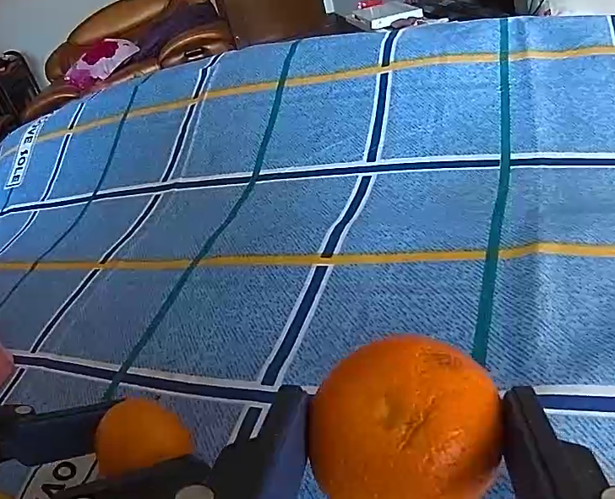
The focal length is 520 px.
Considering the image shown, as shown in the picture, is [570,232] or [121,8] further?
[121,8]

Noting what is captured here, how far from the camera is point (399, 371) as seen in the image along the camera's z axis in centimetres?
11.0

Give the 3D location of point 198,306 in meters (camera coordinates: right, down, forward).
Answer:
(-0.054, 0.028, 0.253)

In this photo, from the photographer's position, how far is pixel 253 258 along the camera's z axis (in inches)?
10.53

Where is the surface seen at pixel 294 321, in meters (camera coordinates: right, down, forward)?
(-0.006, 0.031, 0.225)

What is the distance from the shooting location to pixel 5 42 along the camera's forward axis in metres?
3.563

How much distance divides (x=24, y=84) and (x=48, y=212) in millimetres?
3991

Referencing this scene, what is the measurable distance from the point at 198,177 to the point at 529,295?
0.243 m

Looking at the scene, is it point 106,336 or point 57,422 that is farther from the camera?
point 106,336

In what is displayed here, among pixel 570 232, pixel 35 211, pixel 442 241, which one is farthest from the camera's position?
pixel 35 211

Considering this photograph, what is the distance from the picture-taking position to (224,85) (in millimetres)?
385

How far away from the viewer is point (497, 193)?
252 mm

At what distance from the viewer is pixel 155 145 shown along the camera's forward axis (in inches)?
15.51

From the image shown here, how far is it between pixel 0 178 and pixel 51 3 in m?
4.017

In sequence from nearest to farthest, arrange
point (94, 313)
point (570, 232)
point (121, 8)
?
1. point (570, 232)
2. point (94, 313)
3. point (121, 8)

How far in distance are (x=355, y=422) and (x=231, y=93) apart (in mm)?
321

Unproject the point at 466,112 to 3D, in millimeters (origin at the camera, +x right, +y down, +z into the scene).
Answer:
(93, -83, 293)

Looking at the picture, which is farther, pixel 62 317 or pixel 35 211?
pixel 35 211

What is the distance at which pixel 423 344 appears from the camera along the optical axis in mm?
117

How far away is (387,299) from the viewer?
21.5 centimetres

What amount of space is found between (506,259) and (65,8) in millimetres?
4441

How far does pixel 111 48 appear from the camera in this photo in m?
3.233

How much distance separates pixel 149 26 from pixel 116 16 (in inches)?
12.79
